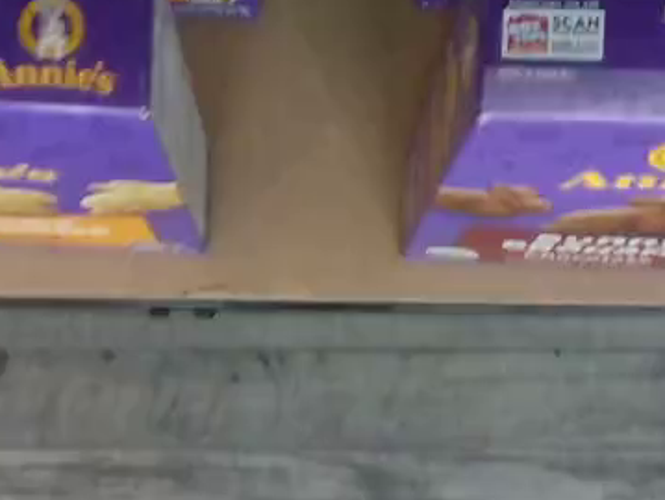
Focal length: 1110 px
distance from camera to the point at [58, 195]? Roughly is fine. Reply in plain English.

Maybe 362 millimeters.

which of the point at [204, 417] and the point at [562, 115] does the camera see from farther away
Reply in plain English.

I'd go with the point at [204, 417].

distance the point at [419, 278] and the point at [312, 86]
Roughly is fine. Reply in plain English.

Somewhere around 96 millimeters.

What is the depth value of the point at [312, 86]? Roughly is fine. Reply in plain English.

That's 493 millimeters.

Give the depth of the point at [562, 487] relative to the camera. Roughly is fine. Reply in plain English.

I'd say 532 millimeters.

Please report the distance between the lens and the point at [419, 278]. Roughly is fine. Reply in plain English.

Maybe 480 millimeters.

